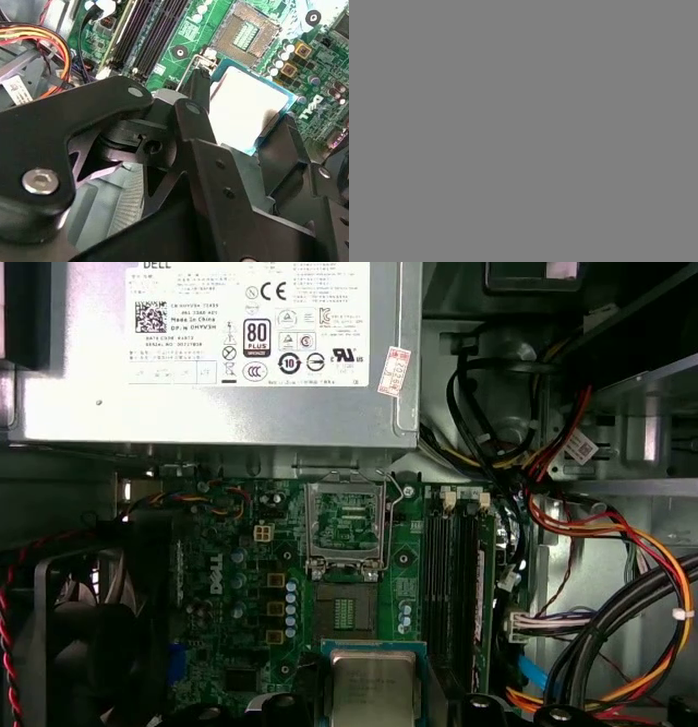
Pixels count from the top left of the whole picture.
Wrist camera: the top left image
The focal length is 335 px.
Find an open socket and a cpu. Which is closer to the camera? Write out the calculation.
Open socket: pixel (245, 25), depth ≈ 25.4 cm
Cpu: pixel (249, 104), depth ≈ 14.7 cm
Comparison: 14.7 < 25.4
Answer: cpu
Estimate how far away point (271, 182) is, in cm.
13.6
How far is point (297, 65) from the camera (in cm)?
27.1
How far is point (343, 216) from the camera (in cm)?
9.4
